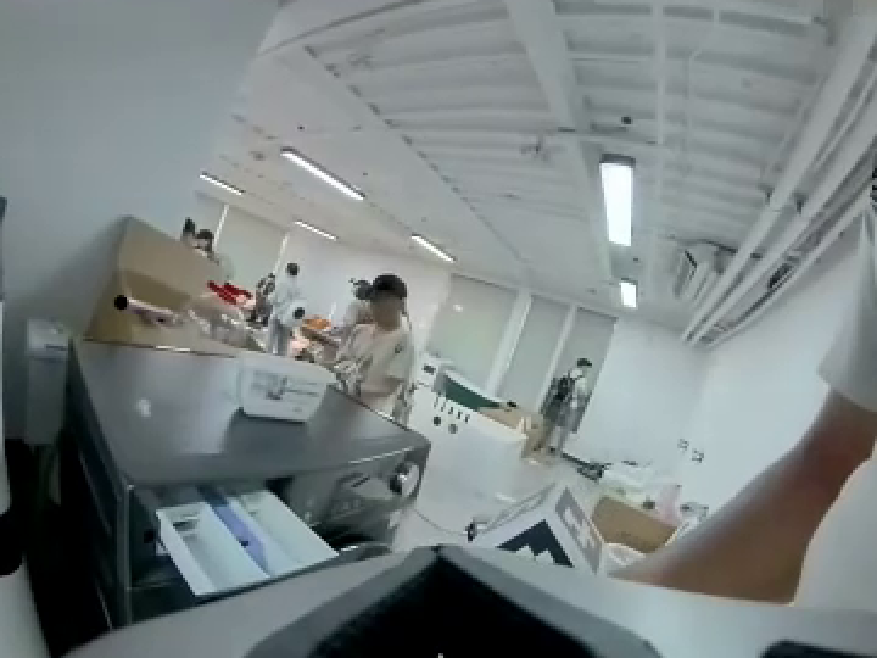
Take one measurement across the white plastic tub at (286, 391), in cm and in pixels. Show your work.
Physical span ≈ 13.9 cm
Edge pixels: (240, 382), (322, 394)
Span in the image = sqrt((322 - 240)^2 + (394 - 382)^2) = 83 px
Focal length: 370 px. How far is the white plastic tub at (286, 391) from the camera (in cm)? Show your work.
Distance = focal length * physical span / span in the image = 370 * 13.9 / 83 = 62.0 cm
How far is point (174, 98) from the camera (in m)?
1.129
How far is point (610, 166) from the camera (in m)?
1.749
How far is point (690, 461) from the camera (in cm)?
322.0
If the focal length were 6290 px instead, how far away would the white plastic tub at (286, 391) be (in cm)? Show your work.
Distance = focal length * physical span / span in the image = 6290 * 13.9 / 83 = 1053.4 cm
